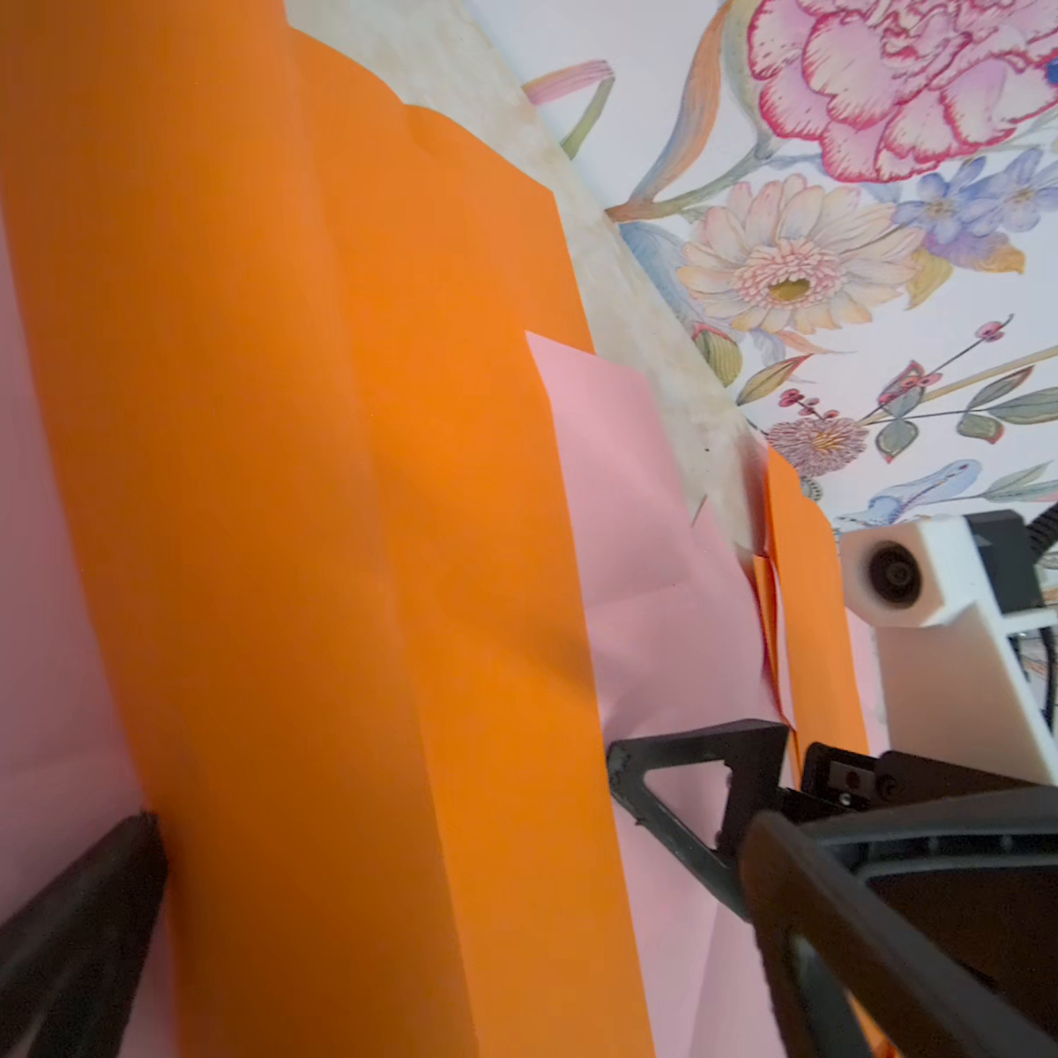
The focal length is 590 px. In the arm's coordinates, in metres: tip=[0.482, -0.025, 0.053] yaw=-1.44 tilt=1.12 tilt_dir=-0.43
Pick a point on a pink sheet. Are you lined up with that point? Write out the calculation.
Pink sheet: at (18, 769)
Spot straight below the gripper: (312, 838)
Offset right in the picture ~ -0.053 m
Offset up in the picture ~ 0.012 m
Picture right, in the arm's axes = (cos(yaw), sin(yaw)) = (cos(-1.44), sin(-1.44)) = (0.130, -0.991)
Picture up, in the arm's axes = (-sin(yaw), cos(yaw)) = (0.991, 0.130)
Move = offset right * picture right + offset up * picture up = -0.053 * (0.130, -0.991) + 0.012 * (0.991, 0.130) = (0.005, 0.054) m
New position = tip + move = (0.482, -0.025) + (0.005, 0.054) = (0.487, 0.029) m
Distance to move = sqrt(0.005**2 + 0.054**2) = 0.054 m
Lined up (within 0.02 m)? 0.054 >= 0.02, so no
